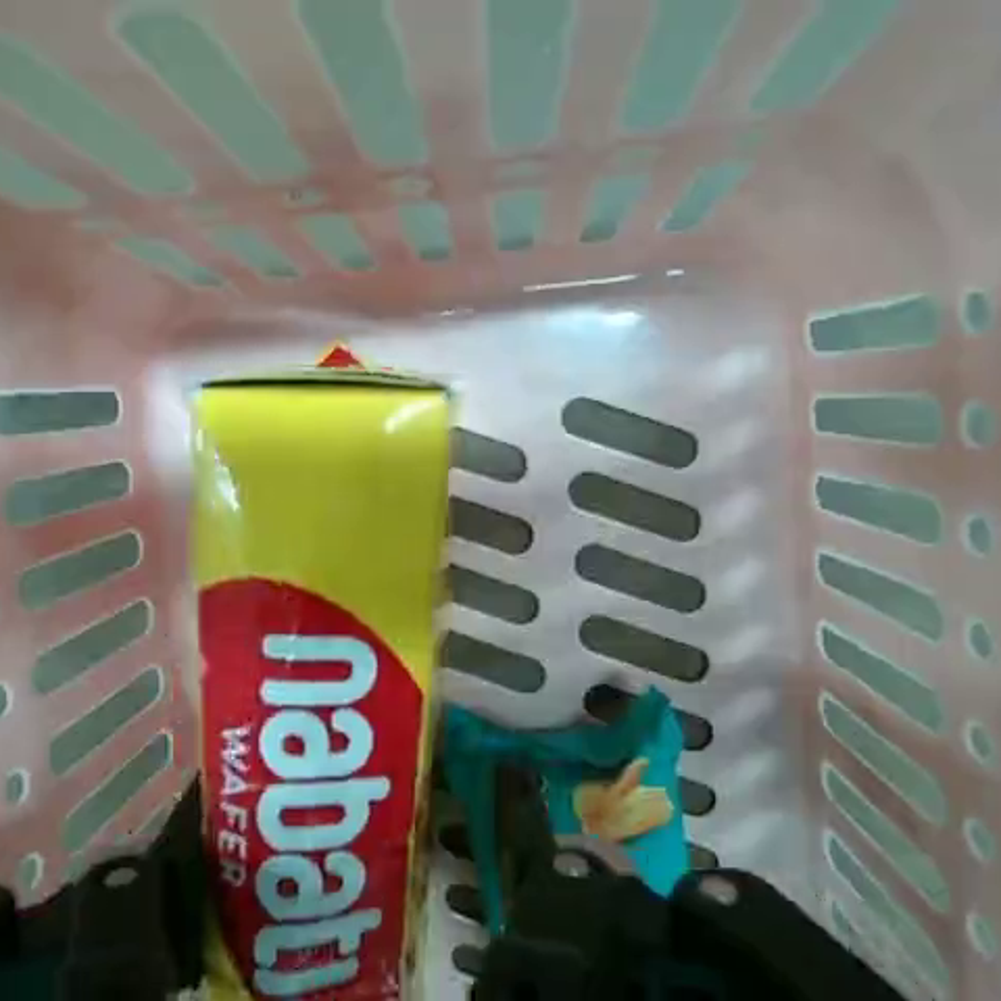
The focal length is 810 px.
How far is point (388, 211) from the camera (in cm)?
13.7
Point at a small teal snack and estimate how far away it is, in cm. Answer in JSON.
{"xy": [607, 772], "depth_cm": 17.5}
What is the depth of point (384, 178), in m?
0.119
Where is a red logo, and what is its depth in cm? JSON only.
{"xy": [311, 707], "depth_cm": 10.3}
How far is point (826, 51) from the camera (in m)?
0.089
